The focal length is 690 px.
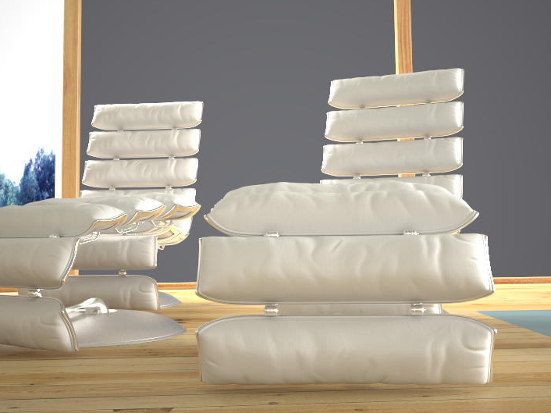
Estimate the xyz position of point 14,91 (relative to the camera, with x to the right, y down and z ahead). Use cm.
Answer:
(-1027, -452, 2708)

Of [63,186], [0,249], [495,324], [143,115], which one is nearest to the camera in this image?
[0,249]

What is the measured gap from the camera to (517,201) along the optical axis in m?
3.95

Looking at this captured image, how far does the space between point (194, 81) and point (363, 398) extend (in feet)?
9.35

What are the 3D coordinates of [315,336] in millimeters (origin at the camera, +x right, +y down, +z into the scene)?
(76, 244, 1315)

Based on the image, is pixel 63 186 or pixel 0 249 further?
pixel 63 186

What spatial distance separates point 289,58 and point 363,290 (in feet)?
9.11

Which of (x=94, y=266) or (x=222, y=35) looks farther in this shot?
(x=222, y=35)

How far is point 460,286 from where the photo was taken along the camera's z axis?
1301mm

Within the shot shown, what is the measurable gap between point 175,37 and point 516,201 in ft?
7.06

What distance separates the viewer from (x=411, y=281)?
1301 mm

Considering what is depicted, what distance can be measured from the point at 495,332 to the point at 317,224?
403mm

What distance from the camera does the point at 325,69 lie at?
391cm

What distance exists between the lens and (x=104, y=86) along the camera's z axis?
3839 millimetres

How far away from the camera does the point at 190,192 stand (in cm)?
326

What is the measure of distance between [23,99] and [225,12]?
26.0 metres

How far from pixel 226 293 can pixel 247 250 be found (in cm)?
9

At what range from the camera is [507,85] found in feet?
13.0

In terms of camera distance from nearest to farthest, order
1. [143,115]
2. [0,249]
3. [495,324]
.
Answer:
[0,249], [495,324], [143,115]

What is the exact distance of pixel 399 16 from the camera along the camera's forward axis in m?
3.93

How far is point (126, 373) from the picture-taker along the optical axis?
1.55m

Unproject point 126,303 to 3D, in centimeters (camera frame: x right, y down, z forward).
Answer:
(-57, 37, 264)

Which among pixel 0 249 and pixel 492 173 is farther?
pixel 492 173
